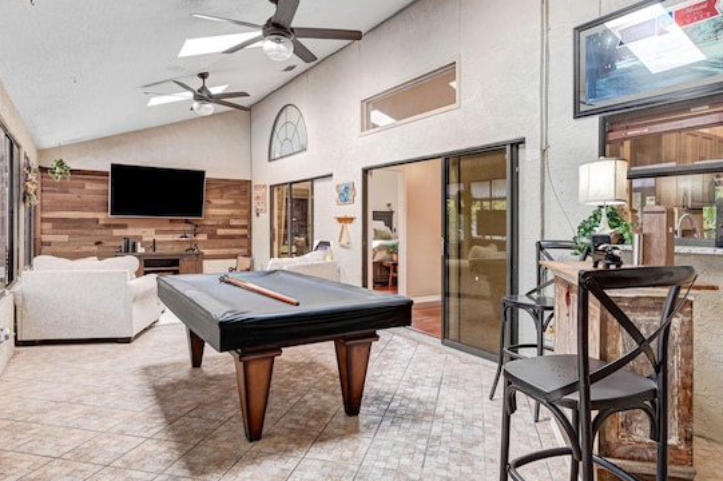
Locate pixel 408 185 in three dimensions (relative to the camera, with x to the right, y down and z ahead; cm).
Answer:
(75, -89, 731)

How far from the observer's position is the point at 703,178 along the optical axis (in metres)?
2.78

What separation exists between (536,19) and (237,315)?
3308mm

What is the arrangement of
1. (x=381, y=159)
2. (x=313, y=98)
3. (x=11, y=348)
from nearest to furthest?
1. (x=11, y=348)
2. (x=381, y=159)
3. (x=313, y=98)

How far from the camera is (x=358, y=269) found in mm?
6222

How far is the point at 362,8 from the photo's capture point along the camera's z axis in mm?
5057

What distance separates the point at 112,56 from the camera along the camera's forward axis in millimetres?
4328

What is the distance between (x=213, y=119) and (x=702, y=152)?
8633 mm

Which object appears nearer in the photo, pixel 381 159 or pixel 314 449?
pixel 314 449

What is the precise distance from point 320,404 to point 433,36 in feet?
12.4

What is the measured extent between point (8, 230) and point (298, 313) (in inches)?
172

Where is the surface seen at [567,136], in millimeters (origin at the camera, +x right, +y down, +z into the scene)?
(1583, -798, 3515)

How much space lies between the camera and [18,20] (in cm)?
299

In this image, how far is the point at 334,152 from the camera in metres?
6.63

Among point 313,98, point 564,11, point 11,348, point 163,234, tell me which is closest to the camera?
point 564,11

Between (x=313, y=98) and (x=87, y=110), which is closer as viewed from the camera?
(x=87, y=110)

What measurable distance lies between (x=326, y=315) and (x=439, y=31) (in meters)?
3.54

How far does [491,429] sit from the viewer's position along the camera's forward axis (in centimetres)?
278

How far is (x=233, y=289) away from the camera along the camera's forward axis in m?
3.39

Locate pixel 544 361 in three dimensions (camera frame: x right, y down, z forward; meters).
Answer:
(0.71, 0.47, 1.80)

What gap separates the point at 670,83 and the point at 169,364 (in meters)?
4.37

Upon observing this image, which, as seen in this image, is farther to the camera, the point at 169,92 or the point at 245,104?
the point at 245,104

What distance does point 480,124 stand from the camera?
4242 mm
